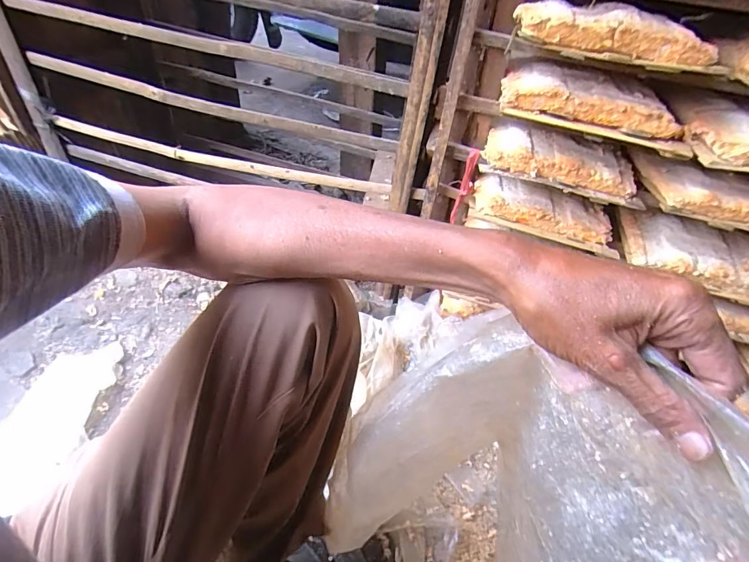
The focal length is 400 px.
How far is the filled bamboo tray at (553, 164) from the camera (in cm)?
59.5
